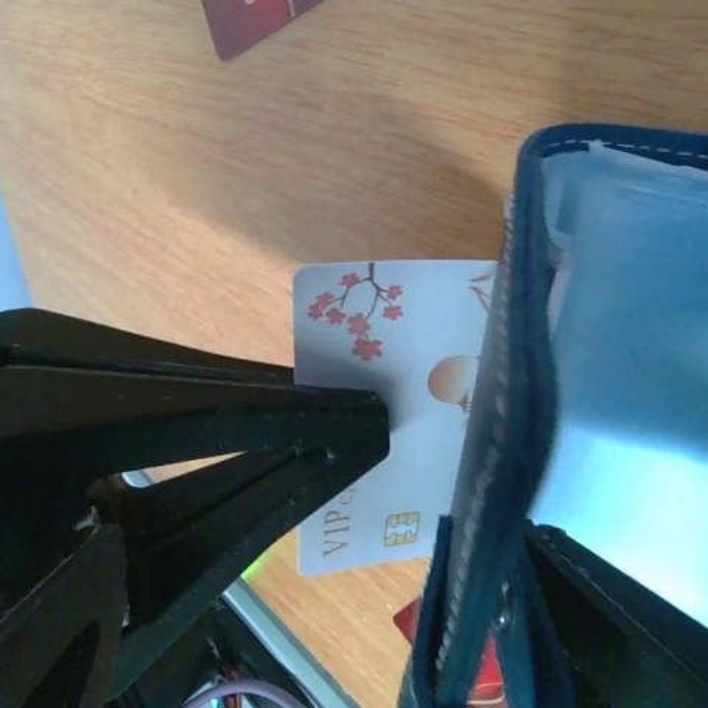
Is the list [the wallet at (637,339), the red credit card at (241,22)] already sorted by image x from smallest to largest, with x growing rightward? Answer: No.
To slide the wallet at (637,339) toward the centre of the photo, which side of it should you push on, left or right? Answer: Right.
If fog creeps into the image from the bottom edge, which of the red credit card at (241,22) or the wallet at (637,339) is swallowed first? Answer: The wallet.
